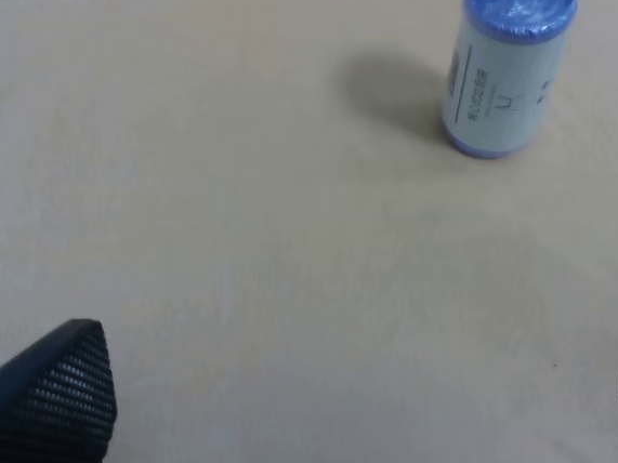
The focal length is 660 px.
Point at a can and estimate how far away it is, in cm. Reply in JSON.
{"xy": [509, 57], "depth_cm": 37.5}
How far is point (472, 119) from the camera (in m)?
0.426
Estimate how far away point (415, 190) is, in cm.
43.4
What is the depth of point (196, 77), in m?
0.484
